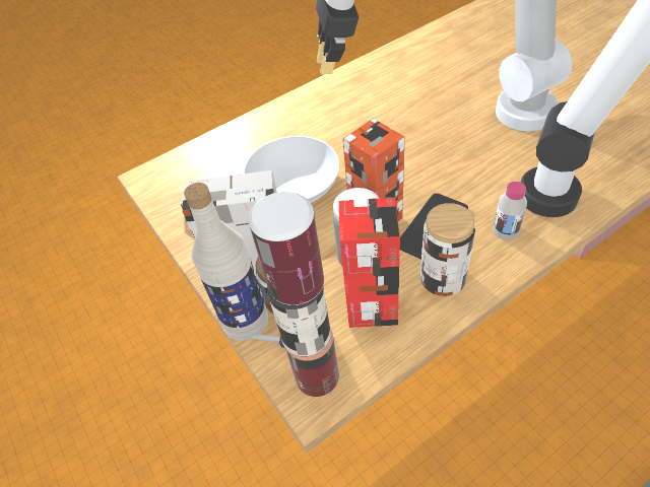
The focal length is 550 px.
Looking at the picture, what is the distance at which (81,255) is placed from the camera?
2047 millimetres

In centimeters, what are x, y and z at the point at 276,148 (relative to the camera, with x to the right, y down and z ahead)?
(-9.8, -19.2, 111.9)

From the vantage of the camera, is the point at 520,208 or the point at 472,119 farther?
the point at 472,119

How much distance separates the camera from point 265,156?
1.112m

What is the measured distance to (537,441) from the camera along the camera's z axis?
1477 mm

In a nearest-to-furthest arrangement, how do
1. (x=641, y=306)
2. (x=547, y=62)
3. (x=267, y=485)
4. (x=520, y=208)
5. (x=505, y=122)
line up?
(x=520, y=208), (x=547, y=62), (x=505, y=122), (x=267, y=485), (x=641, y=306)

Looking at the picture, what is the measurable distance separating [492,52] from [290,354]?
3.149 feet

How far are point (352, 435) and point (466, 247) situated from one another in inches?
35.64

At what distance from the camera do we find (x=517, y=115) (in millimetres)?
1118

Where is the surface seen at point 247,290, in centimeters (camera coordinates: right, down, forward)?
(-11.2, 6.8, 79.8)

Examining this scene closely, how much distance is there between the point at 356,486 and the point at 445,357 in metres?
0.455

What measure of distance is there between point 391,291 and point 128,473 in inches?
43.85

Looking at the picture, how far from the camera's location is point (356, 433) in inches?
60.41

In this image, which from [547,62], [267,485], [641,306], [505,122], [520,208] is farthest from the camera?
[641,306]

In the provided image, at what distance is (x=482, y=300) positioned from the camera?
0.890 meters

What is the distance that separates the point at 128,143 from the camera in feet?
8.005

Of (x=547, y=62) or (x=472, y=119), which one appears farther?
(x=472, y=119)

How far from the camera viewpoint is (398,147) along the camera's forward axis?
0.873 metres

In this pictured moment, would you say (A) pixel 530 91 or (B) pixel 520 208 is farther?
(A) pixel 530 91

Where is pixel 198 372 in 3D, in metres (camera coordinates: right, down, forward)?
(-0.388, 0.397, 1.697)

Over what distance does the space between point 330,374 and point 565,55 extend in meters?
0.759

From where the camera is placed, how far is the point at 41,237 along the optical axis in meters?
2.122

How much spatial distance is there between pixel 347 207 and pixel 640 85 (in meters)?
0.843
